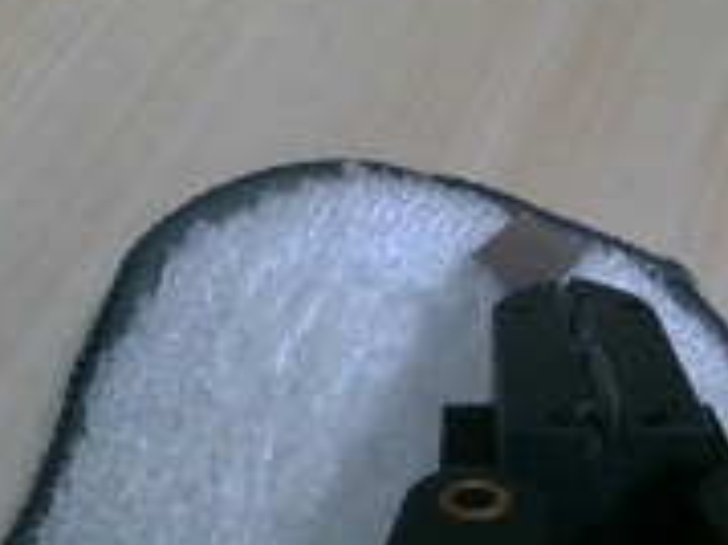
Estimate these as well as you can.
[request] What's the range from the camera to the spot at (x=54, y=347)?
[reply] 5.2 inches
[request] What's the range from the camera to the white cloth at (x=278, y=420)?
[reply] 5.0 inches
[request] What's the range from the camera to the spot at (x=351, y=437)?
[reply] 4.6 inches
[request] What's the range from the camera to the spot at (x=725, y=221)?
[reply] 5.7 inches
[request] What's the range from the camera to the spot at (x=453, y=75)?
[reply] 6.2 inches
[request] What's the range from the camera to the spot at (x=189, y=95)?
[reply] 6.0 inches
